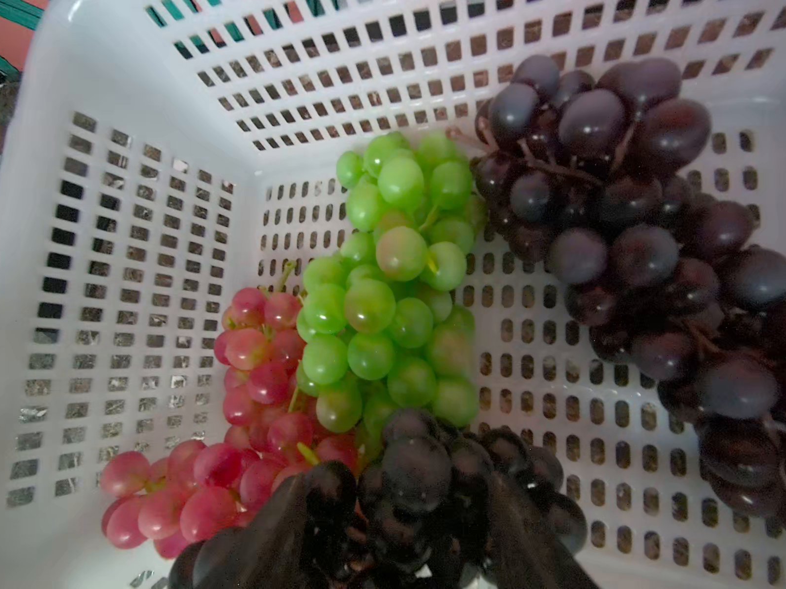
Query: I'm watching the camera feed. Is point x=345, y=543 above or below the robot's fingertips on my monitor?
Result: below
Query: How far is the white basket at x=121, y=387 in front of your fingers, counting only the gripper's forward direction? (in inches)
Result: 3 inches
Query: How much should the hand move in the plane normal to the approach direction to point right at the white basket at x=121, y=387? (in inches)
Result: 5 inches left / 1 inch down
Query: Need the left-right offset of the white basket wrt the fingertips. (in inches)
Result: 5 inches left
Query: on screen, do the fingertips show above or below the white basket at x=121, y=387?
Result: below
